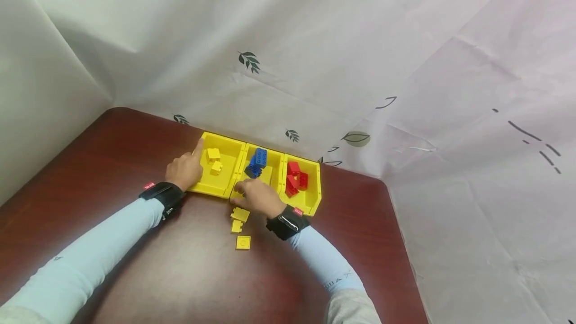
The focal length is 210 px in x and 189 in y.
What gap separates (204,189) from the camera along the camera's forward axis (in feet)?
1.670

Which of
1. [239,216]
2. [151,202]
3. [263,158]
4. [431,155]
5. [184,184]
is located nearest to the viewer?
[151,202]

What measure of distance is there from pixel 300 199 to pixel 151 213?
400 millimetres

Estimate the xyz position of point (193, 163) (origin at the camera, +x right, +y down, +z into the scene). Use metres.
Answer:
(-0.217, 0.003, 0.481)

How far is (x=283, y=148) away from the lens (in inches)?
28.56

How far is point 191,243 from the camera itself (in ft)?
1.518

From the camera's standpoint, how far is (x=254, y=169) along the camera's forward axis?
23.62 inches

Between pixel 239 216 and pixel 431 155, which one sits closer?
pixel 239 216

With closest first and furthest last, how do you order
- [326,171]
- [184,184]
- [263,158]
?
[184,184] < [263,158] < [326,171]

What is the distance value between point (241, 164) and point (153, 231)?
0.834ft

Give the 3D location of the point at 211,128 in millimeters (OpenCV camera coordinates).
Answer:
(-245, -121, 673)

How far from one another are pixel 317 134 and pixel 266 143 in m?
0.175

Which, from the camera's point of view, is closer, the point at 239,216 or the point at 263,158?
the point at 239,216

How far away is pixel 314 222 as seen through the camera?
0.643 metres

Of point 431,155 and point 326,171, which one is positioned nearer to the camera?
point 431,155

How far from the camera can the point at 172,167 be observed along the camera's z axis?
467 millimetres

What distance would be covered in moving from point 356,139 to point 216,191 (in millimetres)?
462

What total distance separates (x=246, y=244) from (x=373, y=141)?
514mm

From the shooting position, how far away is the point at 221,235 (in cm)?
49.5

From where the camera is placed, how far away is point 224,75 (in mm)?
507

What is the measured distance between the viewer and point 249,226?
1.746ft

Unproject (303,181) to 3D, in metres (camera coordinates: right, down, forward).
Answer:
(0.052, 0.067, 0.676)

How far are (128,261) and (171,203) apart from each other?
14.5 cm
